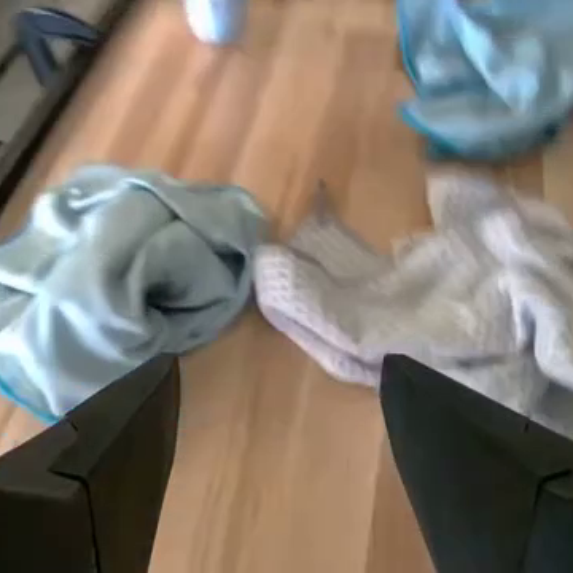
> Which way should a virtual pan shift the view, left or right, so that the teal towel at 110,279 drifts toward the centre?
left
> Suppose the beige towel at 510,303 moved straight down the image without any sideways drift. Would it end up in the left half of the frame?
no
